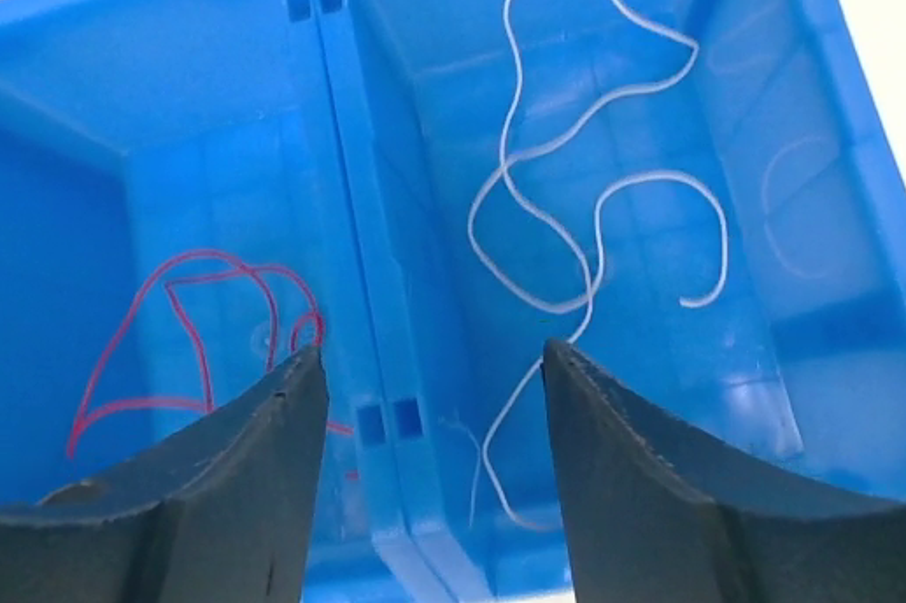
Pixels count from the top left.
Relative to the TCP, is the blue divided bin at (826,361) off to the right? Format: JSON
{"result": true}
Along the gripper's pointing direction, how far is the fingertip plane from the blue divided bin at (826,361)? (in millimeters) Format: JSON
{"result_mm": 43}
